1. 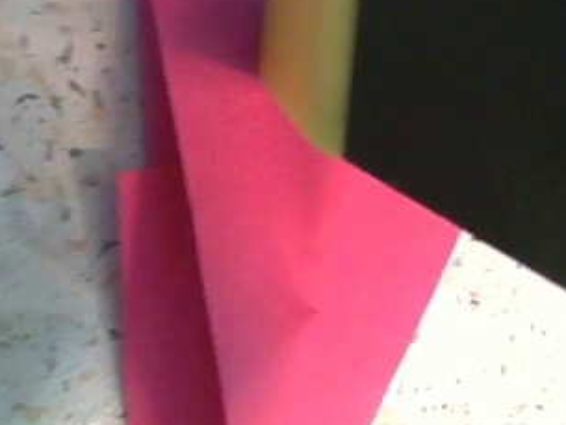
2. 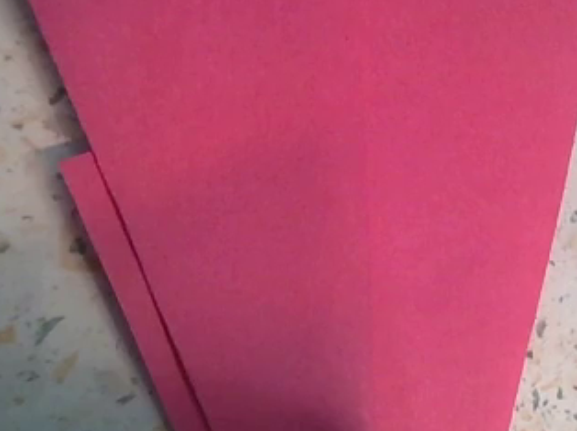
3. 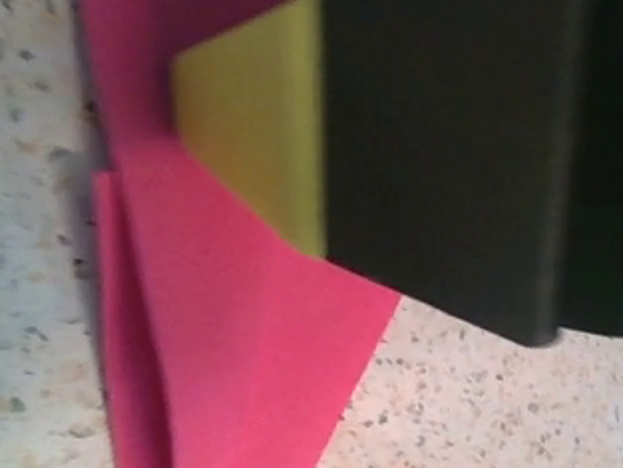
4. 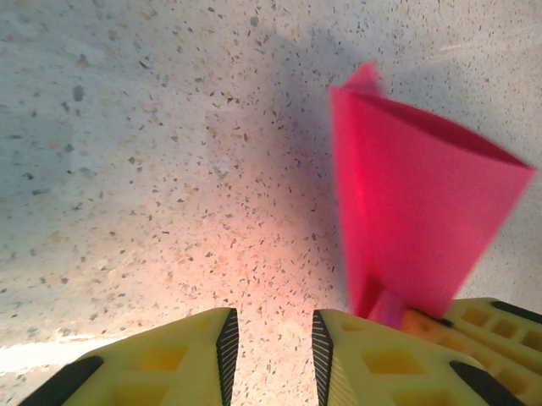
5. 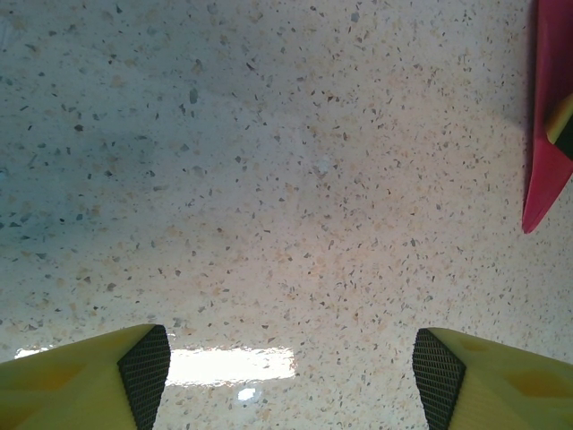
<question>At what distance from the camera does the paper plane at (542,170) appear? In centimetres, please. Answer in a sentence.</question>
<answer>It's 23.2 centimeters away.</answer>
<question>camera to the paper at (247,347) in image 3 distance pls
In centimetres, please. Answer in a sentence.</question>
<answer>It's 14.9 centimeters away.</answer>
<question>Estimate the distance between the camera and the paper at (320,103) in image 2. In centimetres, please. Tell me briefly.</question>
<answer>Estimated at 9.7 centimeters.</answer>
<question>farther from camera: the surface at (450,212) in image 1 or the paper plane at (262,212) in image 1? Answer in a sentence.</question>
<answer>The paper plane at (262,212) in image 1 is the more distant one.</answer>
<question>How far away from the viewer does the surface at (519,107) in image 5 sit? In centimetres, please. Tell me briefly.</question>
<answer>Somewhere near 22.1 centimeters.</answer>
